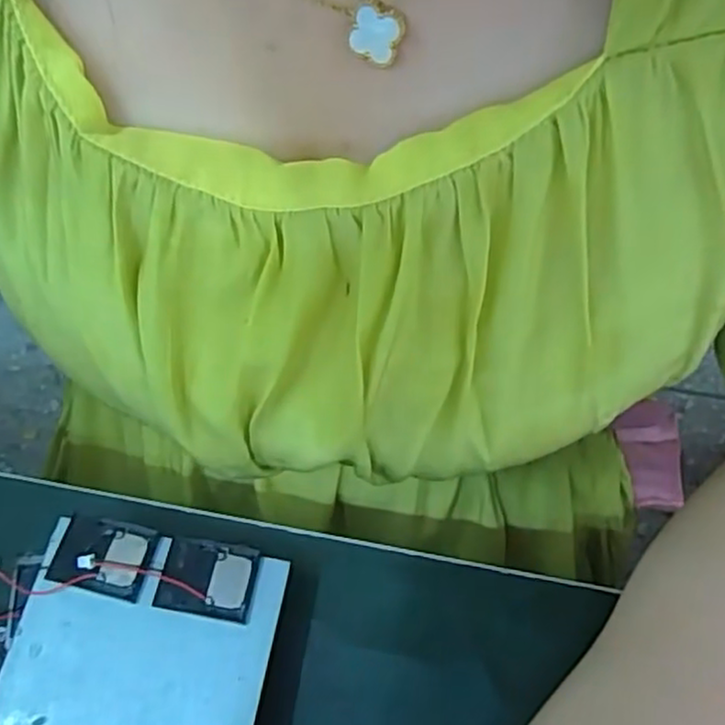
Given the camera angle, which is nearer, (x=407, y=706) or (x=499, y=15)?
(x=499, y=15)

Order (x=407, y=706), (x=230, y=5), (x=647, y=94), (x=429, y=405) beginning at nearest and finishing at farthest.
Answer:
(x=647, y=94) → (x=230, y=5) → (x=429, y=405) → (x=407, y=706)

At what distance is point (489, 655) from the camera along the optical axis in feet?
0.784

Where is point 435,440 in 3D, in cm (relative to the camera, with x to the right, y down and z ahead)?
(2.2, 2.5, 21.3)

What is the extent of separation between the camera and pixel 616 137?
0.164 metres

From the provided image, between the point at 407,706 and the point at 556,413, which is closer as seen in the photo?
the point at 556,413

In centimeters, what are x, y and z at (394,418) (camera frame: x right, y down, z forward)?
(1.0, 1.8, 21.0)

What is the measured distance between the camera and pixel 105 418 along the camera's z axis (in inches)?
15.06

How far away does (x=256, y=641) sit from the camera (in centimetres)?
21.7

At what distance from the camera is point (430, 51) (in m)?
0.176

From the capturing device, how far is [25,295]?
0.221 metres

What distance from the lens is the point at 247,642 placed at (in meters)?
0.216

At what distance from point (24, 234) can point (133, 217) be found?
0.131 feet

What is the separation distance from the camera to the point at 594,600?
24.1 cm

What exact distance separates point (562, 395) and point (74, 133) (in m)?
0.147

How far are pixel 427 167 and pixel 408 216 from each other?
12 millimetres

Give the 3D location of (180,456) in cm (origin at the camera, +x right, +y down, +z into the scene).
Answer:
(-9.0, 4.9, 34.5)

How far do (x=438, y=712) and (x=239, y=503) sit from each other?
169 millimetres

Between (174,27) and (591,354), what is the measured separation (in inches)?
5.42

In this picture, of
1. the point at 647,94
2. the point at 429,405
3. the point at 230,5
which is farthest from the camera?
the point at 429,405

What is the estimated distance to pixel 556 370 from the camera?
0.199 metres

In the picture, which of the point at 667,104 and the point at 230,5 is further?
the point at 230,5

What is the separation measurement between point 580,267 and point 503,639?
136 millimetres
